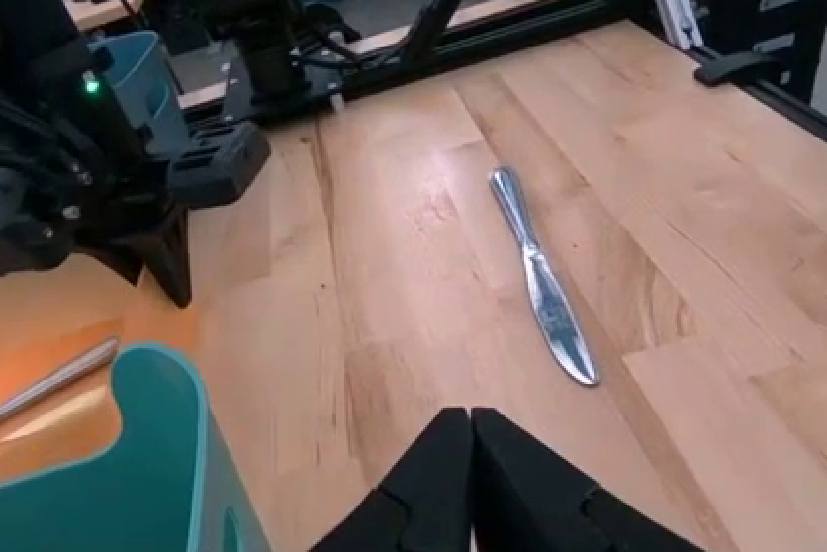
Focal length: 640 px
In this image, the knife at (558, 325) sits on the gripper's right.
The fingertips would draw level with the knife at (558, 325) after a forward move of 9.3 inches.
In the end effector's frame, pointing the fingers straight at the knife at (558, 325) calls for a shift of 2.7 inches right and 2.5 inches down.
